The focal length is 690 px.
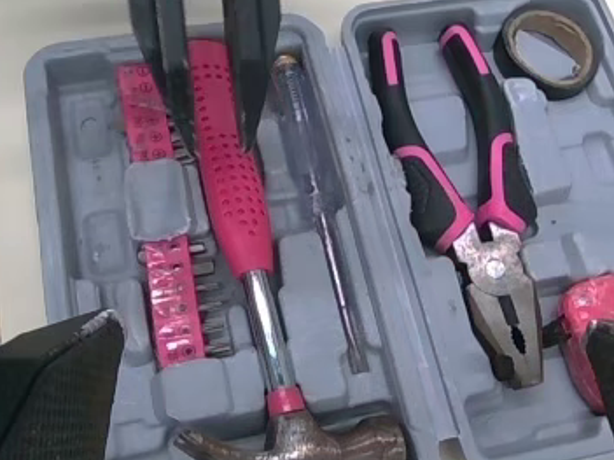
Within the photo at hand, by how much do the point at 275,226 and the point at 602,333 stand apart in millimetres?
176

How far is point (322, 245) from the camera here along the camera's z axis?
254 millimetres

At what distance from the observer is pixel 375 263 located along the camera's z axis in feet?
0.810

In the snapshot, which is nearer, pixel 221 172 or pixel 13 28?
pixel 221 172

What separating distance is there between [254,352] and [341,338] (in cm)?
3.1

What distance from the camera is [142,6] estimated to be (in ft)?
0.651

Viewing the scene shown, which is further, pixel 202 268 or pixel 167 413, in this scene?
pixel 202 268

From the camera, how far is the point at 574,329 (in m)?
0.245

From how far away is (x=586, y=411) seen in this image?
9.64 inches

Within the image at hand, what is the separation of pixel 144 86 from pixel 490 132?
0.140 meters

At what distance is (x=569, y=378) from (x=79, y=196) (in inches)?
7.86

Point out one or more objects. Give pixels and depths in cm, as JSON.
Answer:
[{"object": "tape roll", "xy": [537, 39], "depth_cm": 31.2}]

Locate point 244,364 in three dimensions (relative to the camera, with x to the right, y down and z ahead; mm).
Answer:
(-22, 47, 232)

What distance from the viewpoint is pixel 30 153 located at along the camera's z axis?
0.263m

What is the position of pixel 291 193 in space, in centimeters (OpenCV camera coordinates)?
(-0.6, -1.4, 26.7)

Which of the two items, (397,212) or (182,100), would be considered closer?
(182,100)

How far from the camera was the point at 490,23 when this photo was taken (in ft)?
0.996

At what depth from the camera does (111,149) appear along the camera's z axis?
0.275 meters
